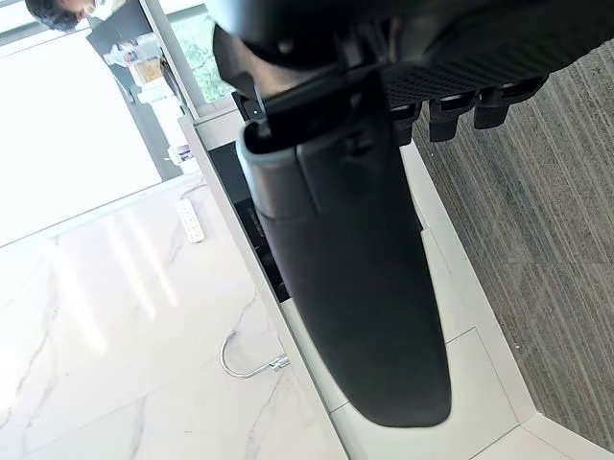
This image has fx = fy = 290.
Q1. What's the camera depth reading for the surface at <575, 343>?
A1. 0.90 m

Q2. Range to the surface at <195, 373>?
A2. 1.27 m

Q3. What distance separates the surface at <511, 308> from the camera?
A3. 1.06 m

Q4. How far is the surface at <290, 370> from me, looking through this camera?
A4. 1.29 m

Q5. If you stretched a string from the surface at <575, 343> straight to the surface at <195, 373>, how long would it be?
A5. 1.41 m

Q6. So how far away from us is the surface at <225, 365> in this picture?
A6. 1.28 m

